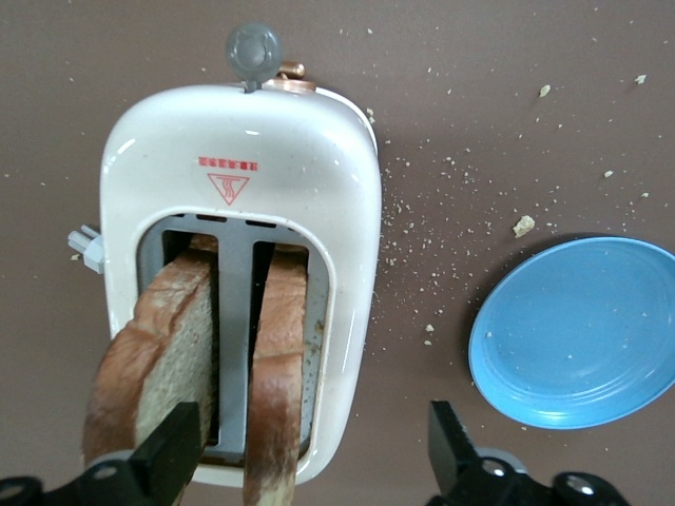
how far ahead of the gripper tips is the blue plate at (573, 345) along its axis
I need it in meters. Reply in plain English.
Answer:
Only counting the approach direction, the blue plate at (573, 345) is forward of the fingertip plane by 0.216 metres.
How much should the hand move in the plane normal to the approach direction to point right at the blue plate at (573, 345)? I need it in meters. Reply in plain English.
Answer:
The in-plane displacement from the gripper axis to the blue plate at (573, 345) amounts to 0.229 metres to the right and 0.039 metres down.
